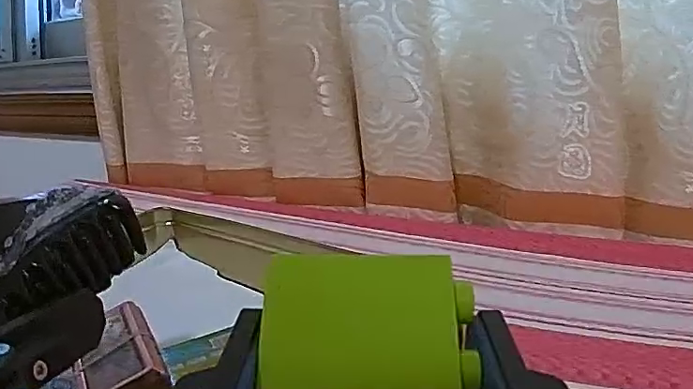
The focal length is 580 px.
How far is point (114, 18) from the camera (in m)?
0.598
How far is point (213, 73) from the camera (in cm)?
56.6
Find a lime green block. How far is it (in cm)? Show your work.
Pixel: (352, 327)
Edge pixels: (260, 329), (459, 329)
Apparent size = 459 − 260 = 199 px
Physical size ≈ 3.8 cm
Depth = focal length × physical size ÷ apparent size = 580 × 3.8 ÷ 199 = 11.1 cm
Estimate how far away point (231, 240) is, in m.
0.387
